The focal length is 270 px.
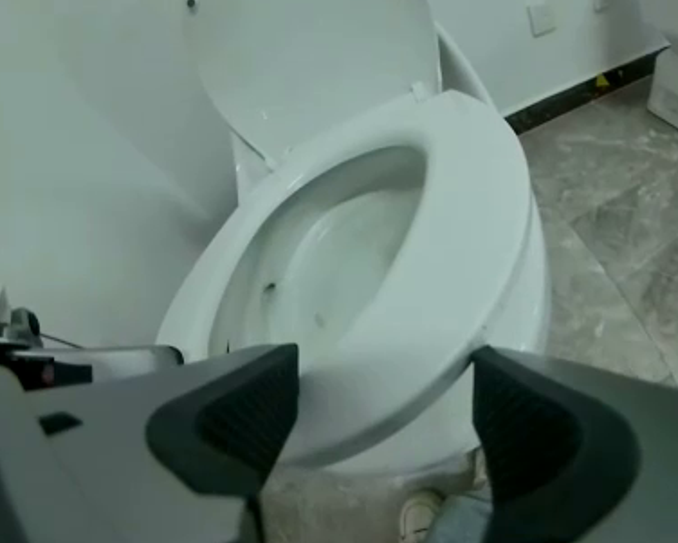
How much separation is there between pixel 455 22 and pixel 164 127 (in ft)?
2.880

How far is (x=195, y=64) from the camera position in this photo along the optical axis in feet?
1.120

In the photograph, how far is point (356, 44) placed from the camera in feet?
0.959

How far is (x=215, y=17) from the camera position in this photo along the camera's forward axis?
0.289m

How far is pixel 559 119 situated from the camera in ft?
2.082

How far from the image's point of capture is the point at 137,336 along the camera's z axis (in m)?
0.637

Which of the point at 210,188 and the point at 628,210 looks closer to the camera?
the point at 628,210

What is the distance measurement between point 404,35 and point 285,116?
220 millimetres

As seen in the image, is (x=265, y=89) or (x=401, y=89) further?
(x=265, y=89)

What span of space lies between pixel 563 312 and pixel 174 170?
3.753ft

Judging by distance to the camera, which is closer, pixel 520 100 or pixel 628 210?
pixel 628 210

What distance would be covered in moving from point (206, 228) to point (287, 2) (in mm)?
819

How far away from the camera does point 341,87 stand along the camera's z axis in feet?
1.120

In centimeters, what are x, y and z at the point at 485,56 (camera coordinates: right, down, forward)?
(39.2, -57.5, 52.3)

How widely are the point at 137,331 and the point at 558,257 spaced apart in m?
1.021

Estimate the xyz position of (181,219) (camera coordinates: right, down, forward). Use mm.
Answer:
(-532, -156, 857)

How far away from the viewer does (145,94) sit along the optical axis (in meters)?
0.605

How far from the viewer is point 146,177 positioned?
0.763 metres

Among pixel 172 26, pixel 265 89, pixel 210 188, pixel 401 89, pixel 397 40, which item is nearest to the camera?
pixel 397 40

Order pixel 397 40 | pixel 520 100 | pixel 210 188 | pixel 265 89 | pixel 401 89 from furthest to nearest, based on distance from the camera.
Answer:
1. pixel 210 188
2. pixel 520 100
3. pixel 265 89
4. pixel 401 89
5. pixel 397 40

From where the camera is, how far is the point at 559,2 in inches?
14.03

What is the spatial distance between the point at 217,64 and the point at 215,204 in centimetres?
64.8

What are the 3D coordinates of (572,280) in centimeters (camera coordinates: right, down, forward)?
(48.5, 4.2, 45.7)
